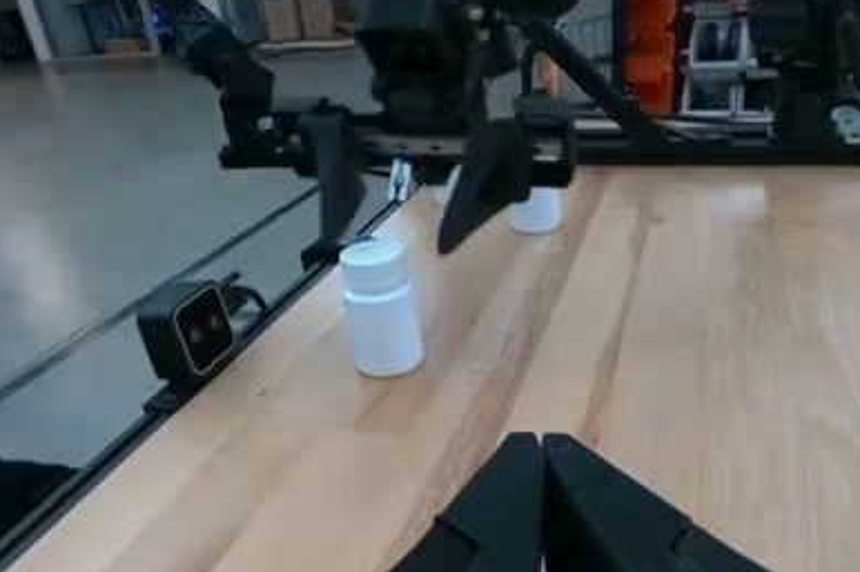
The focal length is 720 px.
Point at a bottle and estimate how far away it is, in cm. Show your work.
Pixel: (379, 303)
Endpoints: (367, 242), (394, 375)
Size in pixels = sqrt((394 - 367)^2 + (375 - 242)^2) = 136 px
Real size ≈ 7.7 cm
Depth = focal length * real size / size in pixels = 720 * 7.7 / 136 = 40.8 cm
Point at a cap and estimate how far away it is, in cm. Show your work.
Pixel: (375, 257)
Endpoints: (343, 270), (407, 262)
Size in pixels = sqrt((407 - 343)^2 + (270 - 262)^2) = 64 px
Real size ≈ 3.5 cm
Depth = focal length * real size / size in pixels = 720 * 3.5 / 64 = 39.4 cm
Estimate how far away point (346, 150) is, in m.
0.43
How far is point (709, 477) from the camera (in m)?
0.32
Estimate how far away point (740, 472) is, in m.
0.32
